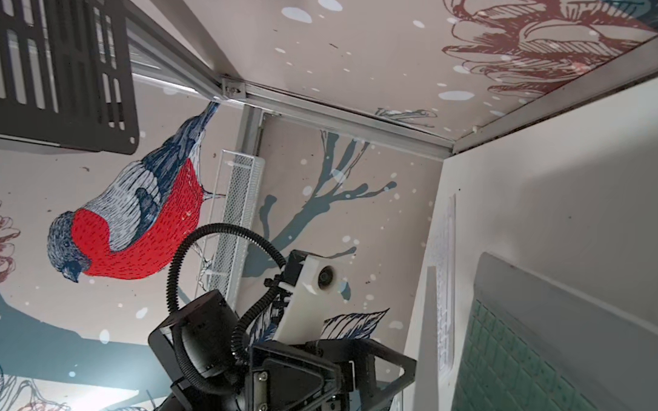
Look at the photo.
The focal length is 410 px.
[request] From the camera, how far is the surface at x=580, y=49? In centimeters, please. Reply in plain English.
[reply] Maybe 28.2 centimetres.
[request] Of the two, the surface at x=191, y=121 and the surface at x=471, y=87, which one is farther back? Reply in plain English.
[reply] The surface at x=191, y=121 is further away.
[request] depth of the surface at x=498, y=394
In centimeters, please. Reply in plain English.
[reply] I'd say 22.1 centimetres.
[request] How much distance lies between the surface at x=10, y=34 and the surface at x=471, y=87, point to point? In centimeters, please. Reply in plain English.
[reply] I'd say 37.9 centimetres.
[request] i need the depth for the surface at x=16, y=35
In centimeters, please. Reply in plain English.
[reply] It's 28.9 centimetres away.
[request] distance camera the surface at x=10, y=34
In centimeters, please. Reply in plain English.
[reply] Maybe 29.8 centimetres.
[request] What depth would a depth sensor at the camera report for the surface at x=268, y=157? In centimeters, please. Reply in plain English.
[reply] That's 81.9 centimetres.
